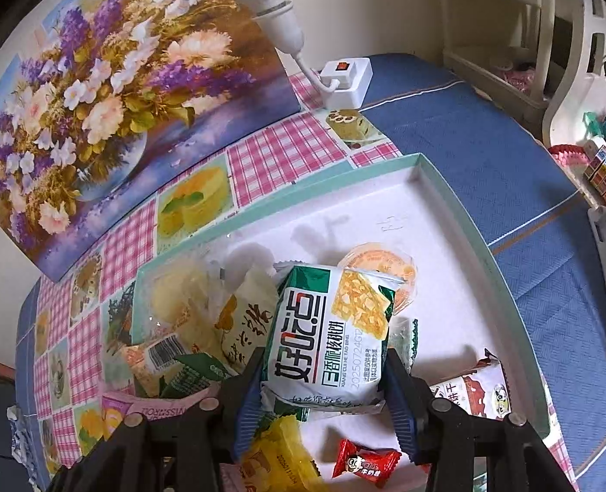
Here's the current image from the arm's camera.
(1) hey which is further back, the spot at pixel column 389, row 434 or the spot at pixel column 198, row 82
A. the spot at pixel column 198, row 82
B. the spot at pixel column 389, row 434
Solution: A. the spot at pixel column 198, row 82
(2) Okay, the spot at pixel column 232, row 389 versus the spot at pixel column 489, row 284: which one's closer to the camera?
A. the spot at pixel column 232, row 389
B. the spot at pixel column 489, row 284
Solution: A. the spot at pixel column 232, row 389
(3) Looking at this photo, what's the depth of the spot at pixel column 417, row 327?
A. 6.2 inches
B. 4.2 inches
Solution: A. 6.2 inches
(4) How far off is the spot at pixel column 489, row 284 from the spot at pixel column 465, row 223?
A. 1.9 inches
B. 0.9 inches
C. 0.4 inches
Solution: A. 1.9 inches
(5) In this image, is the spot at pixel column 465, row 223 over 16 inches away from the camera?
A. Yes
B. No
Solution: B. No
